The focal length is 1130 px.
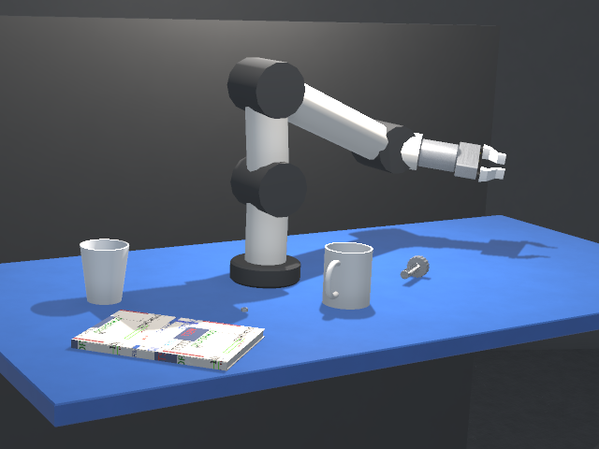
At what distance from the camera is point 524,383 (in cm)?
423.9

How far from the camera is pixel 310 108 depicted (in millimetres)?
1944

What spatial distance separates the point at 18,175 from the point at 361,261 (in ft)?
2.21

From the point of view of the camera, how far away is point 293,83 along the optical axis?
1858mm

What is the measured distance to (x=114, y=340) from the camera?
157.4 cm

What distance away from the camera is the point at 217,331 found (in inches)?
64.21

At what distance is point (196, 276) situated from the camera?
6.460 ft

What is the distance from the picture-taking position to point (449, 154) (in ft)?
7.17

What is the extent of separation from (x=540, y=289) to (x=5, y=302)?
909 millimetres

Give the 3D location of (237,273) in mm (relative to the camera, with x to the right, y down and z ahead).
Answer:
(-106, 84, 1925)

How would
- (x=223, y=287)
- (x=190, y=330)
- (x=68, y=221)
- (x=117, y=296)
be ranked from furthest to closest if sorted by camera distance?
1. (x=68, y=221)
2. (x=223, y=287)
3. (x=117, y=296)
4. (x=190, y=330)

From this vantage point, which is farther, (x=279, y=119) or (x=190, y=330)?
(x=279, y=119)

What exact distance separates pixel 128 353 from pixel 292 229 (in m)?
0.89

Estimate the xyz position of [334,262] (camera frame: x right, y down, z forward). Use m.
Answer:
(0.055, 0.060, 1.783)

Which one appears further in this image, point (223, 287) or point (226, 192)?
point (226, 192)

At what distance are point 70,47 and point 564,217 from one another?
2.91 m

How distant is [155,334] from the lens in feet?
5.27
